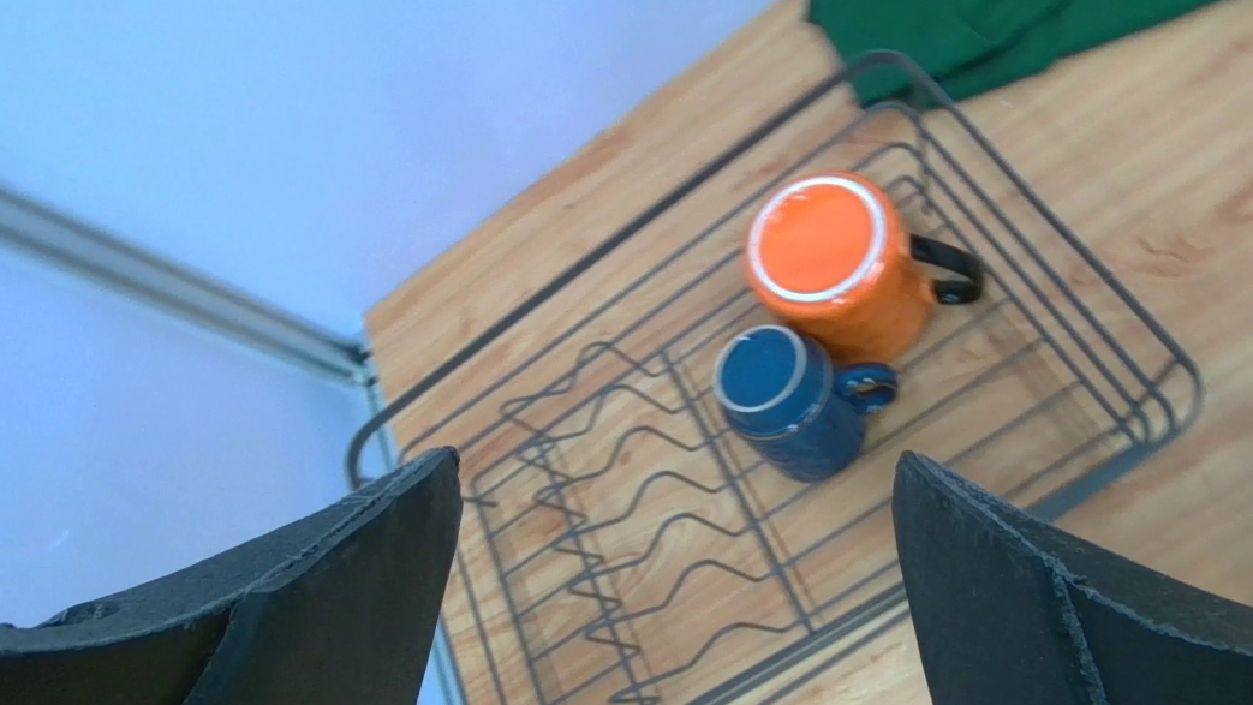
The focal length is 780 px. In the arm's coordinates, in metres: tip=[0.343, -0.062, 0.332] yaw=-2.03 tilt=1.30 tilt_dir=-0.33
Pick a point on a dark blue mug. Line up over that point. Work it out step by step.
Dark blue mug: at (786, 400)
Spot straight below the gripper: (945, 621)
Error right in the picture ≈ -0.047 m
Error up in the picture ≈ 0.096 m
Picture right, in the arm's axes = (cos(yaw), sin(yaw)) = (cos(-2.03), sin(-2.03)) = (-0.443, -0.896)
Picture up, in the arm's axes = (-sin(yaw), cos(yaw)) = (0.896, -0.443)
Move = error right · picture right + error up · picture up = -0.047 · (-0.443, -0.896) + 0.096 · (0.896, -0.443) = (0.107, 0.000) m
Target = tip + move = (0.343, -0.062) + (0.107, 0.000) = (0.450, -0.062) m
Distance to move = √(0.107² + 0.000²) = 0.107 m
Lined up before moving (within 0.02 m)? 0.107 ≥ 0.02, so no
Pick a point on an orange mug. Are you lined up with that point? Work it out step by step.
Orange mug: at (830, 258)
Spot straight below the gripper: (945, 621)
Error right in the picture ≈ -0.018 m
Error up in the picture ≈ 0.165 m
Picture right, in the arm's axes = (cos(yaw), sin(yaw)) = (cos(-2.03), sin(-2.03)) = (-0.443, -0.896)
Picture up, in the arm's axes = (-sin(yaw), cos(yaw)) = (0.896, -0.443)
Move = error right · picture right + error up · picture up = -0.018 · (-0.443, -0.896) + 0.165 · (0.896, -0.443) = (0.156, -0.057) m
Target = tip + move = (0.343, -0.062) + (0.156, -0.057) = (0.499, -0.119) m
Distance to move = √(0.156² + (-0.057)²) = 0.166 m
Lined up (within 0.02 m)? 0.166 ≥ 0.02, so no
